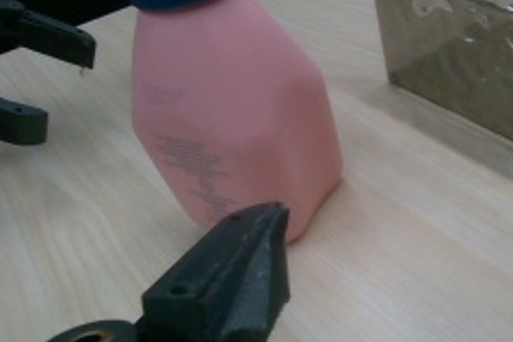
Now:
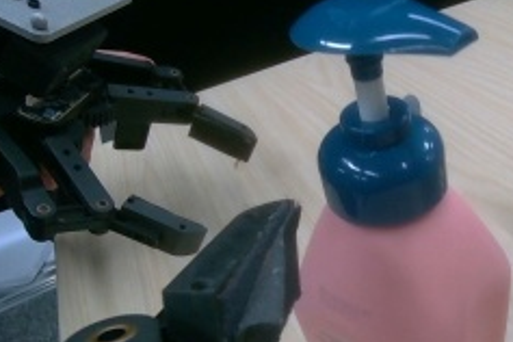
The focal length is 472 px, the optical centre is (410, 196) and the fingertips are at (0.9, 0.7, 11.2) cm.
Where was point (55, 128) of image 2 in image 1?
out of view
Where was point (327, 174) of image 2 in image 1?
out of view
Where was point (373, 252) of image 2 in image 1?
[176, 35]
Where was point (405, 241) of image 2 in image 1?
[201, 21]
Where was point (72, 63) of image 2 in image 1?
out of view
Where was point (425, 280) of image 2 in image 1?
[226, 56]
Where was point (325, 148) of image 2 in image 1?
out of view
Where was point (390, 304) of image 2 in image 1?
[200, 80]
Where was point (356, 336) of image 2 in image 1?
[180, 122]
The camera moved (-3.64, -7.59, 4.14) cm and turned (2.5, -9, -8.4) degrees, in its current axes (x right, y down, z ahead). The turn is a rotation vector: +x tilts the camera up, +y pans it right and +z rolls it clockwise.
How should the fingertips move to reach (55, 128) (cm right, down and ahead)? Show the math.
Same point in image 1: out of view, so can't triangulate
Estimated depth ≈ 22.8 cm
Right of the camera ≈ -17.4 cm
Down from the camera ≈ -3.3 cm
From the fingertips = (right, down, depth) − fingertips = (-17.4, -3.3, 22.8) − (0.9, 0.7, 11.2) = (-18.3, -4.0, 11.6) cm
Between the fingers? no
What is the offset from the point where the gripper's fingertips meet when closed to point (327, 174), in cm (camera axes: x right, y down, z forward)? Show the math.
Same point in image 1: out of view, so can't triangulate
Estimated depth ≈ 13.4 cm
Right of the camera = (x − centre x) × depth ÷ focal length = (327 − 410) × 13.4 ÷ 472 = -2.4 cm
Down from the camera = (y − centre y) × depth ÷ focal length = (174 − 196) × 13.4 ÷ 472 = -0.6 cm
From the fingertips = (right, down, depth) − fingertips = (-2.4, -0.6, 13.4) − (0.9, 0.7, 11.2) = (-3.3, -1.3, 2.2) cm
Between the fingers? no
